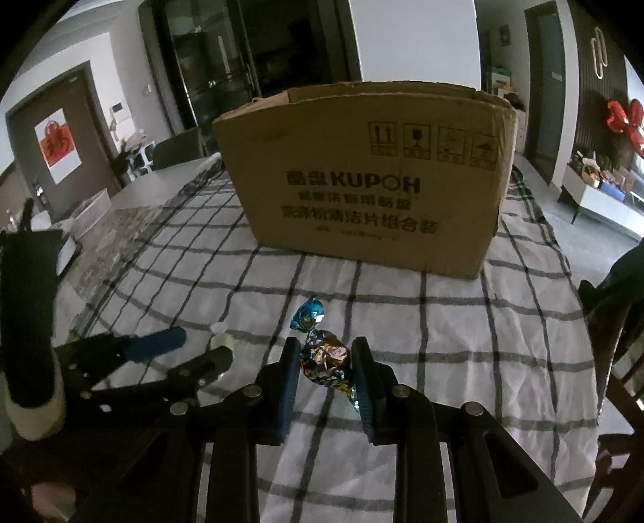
Who's farther from the camera here, the spot at (308, 128) or the spot at (470, 437)?
That would be the spot at (308, 128).
Can you tell me whether the spot at (363, 317) or the spot at (154, 200) is closer to the camera?
That's the spot at (363, 317).
farther from camera: the spot at (349, 332) than the spot at (471, 114)? Return a boolean.
true
